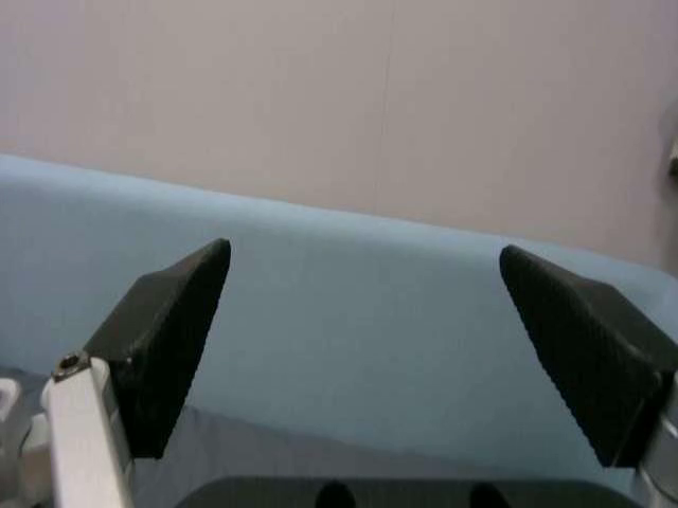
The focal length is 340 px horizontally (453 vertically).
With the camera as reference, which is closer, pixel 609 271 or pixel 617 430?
pixel 617 430

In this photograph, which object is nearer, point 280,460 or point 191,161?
point 280,460

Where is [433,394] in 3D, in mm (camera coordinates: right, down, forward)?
(219, 235, 763)

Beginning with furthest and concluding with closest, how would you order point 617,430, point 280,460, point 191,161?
point 191,161, point 280,460, point 617,430

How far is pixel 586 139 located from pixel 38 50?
1.341 meters

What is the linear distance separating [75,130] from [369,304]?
0.815 metres

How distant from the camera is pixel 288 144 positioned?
855 millimetres

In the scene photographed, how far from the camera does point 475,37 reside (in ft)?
2.590

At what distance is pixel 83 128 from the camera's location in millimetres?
877

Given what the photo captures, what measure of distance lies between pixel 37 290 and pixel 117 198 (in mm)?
258

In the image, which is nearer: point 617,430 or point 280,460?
point 617,430

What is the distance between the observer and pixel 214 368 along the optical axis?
2.578ft

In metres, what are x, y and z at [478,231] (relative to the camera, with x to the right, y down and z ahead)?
(0.358, -0.042, 0.859)

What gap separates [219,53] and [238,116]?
4.64 inches

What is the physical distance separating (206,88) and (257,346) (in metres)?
0.488

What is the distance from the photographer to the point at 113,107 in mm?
864

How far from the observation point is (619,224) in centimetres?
83.6

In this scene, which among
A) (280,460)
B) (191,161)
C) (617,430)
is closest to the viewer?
(617,430)

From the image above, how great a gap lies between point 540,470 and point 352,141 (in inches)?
28.12

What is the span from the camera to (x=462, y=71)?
80.3 centimetres

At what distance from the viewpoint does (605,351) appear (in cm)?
8.5

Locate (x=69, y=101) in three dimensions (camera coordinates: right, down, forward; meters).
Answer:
(-0.672, -0.289, 0.867)

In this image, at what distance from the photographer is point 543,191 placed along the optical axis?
2.736 ft
